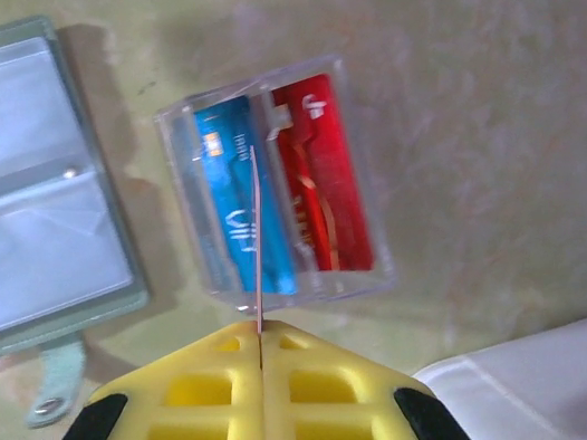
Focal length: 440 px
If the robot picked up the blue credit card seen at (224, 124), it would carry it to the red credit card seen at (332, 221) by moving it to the right in the frame.
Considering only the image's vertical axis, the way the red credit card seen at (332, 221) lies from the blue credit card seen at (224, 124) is down.
